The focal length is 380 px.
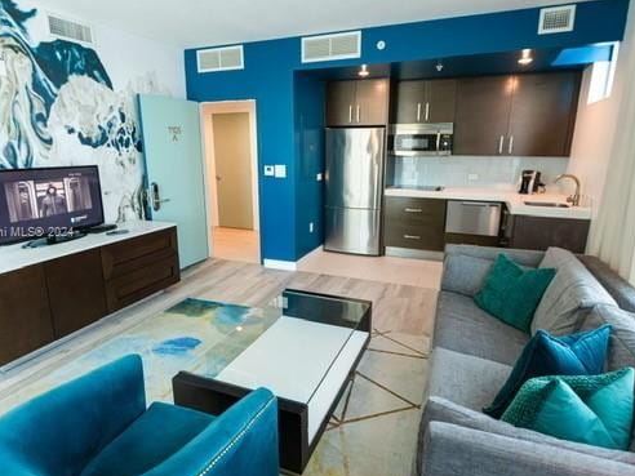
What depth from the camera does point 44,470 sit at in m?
1.00

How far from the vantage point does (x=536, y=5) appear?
10.3 feet

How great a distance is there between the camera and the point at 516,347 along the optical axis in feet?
6.65

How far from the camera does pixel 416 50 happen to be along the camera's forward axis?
140 inches

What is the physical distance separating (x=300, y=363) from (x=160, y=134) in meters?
3.04

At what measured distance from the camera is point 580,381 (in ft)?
3.78

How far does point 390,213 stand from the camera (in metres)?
4.94

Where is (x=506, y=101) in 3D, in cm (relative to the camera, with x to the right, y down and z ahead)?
(219, -159, 443)

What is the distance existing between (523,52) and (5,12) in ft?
13.7

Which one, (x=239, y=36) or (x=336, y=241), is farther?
(x=336, y=241)

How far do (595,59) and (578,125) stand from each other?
0.67 m

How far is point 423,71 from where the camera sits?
4.18m

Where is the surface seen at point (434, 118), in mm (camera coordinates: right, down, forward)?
(1442, -1490, 4709)

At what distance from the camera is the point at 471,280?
2643 mm

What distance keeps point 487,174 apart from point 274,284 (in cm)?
305

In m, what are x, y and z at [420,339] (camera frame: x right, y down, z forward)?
(0.77, 0.77, 2.90)

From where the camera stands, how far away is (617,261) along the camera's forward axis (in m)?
2.30

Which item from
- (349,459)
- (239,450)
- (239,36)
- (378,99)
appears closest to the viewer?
(239,450)

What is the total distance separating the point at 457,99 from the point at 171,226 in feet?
11.9

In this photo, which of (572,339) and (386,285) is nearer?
(572,339)

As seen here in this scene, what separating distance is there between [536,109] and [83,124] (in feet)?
15.4

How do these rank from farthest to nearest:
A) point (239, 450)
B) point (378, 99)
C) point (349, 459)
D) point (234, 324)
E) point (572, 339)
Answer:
point (378, 99), point (234, 324), point (349, 459), point (572, 339), point (239, 450)

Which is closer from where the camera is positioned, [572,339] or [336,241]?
[572,339]
